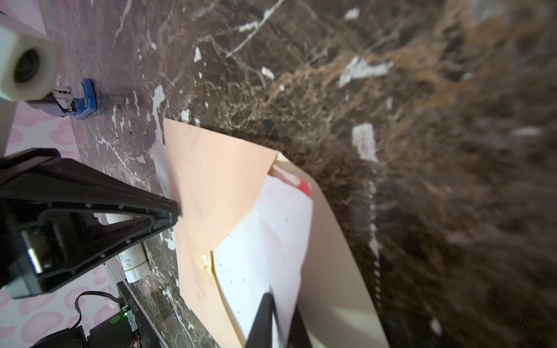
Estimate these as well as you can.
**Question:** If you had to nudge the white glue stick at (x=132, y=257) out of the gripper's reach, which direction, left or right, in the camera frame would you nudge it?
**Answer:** Left.

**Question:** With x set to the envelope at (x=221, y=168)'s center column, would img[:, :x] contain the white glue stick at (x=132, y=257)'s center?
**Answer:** Yes.

